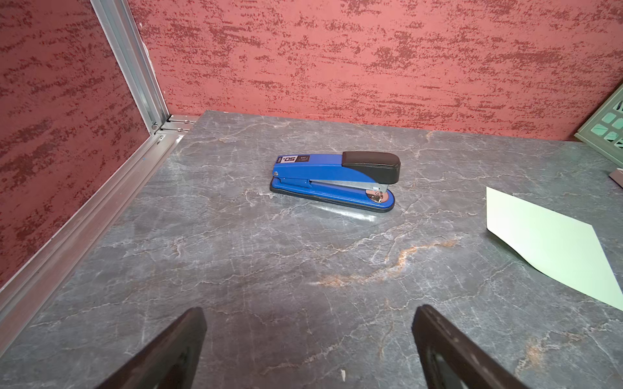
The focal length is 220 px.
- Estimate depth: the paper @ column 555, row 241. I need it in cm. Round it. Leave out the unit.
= 26
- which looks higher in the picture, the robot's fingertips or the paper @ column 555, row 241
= the paper @ column 555, row 241
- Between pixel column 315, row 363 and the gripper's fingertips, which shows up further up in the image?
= the gripper's fingertips
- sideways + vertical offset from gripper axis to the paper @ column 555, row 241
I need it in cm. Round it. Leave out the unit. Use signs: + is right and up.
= (29, -7)
